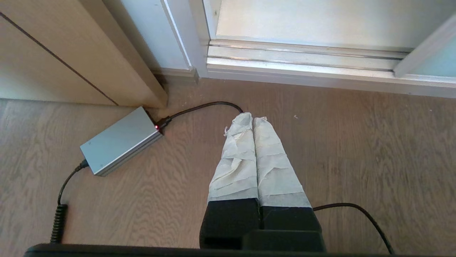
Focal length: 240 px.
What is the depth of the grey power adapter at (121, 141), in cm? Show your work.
True span ≈ 21.2 cm
Edges: (88, 163), (152, 121)
Span in pixels = √((152 − 88)² + (163 − 121)²) = 77 px
Distance = focal length × true span / span in pixels = 240 × 21.2 / 77 = 66.1 cm
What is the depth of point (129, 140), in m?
0.666
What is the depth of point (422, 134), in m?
0.690
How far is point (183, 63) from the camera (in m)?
0.676
